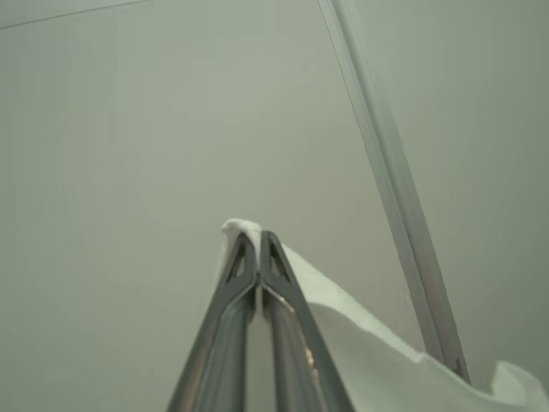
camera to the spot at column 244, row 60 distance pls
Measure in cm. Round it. 47
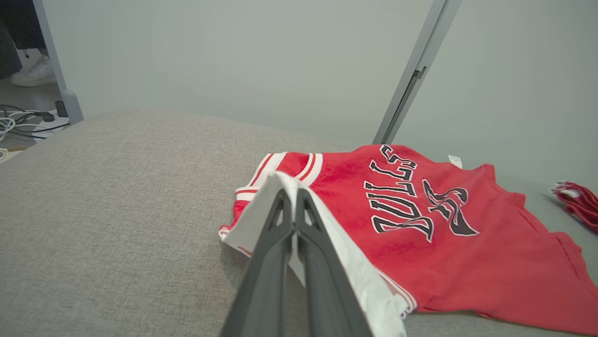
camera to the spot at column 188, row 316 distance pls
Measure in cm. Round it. 15
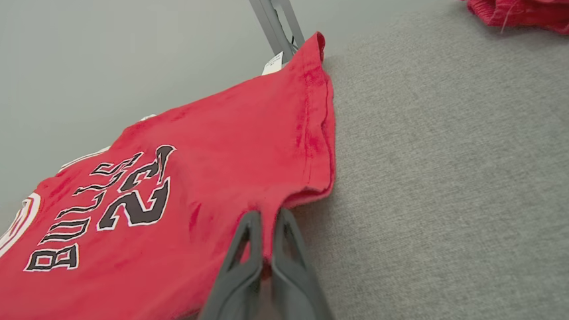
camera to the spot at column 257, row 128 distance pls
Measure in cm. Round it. 27
